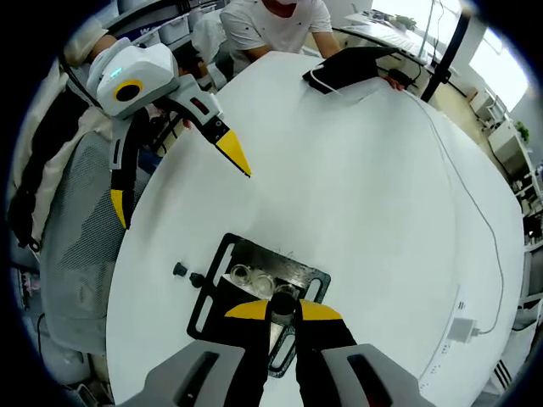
What's the depth of the spot at pixel 176,216 in this frame (centimeters)? Answer in JSON.
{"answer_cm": 22.6}

What's the depth of the spot at pixel 363,293 in this frame (centimeters)? Answer in JSON.
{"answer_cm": 19.1}

What's the depth of the spot at pixel 248,278 in this frame (centimeters)? Answer in JSON.
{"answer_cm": 15.6}

What's the depth of the spot at pixel 223,80 in this frame (centimeters)? Answer in JSON.
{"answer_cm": 58.1}

What's the depth of the spot at pixel 277,175 in this frame (centimeters)? Answer in JSON.
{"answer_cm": 23.9}

